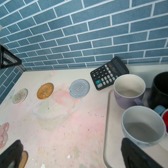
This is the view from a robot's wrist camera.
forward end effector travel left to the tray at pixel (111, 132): 18 cm.
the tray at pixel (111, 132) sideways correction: Right: 14 cm.
